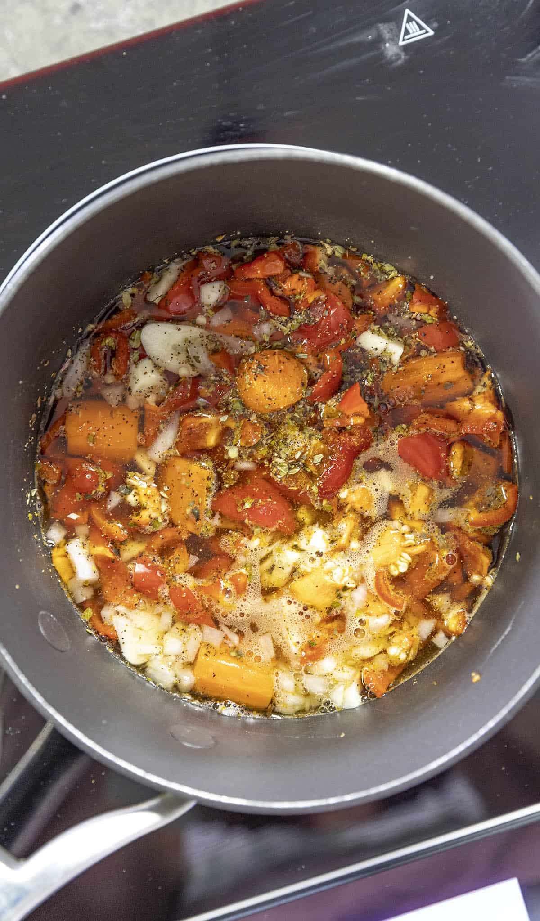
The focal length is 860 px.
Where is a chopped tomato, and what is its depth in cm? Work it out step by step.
Location: (256, 505)
Opposite edges: (218, 494), (294, 517)
Size in pixels = √((294 − 218)² + (517 − 494)²) = 79 px
Actual size ≈ 3.2 cm
Distance from the camera = focal length × actual size ÷ size in pixels = 860 × 3.2 ÷ 79 = 34.8 cm
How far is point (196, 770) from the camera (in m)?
0.31
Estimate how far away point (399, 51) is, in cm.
31.3
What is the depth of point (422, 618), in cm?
35.4
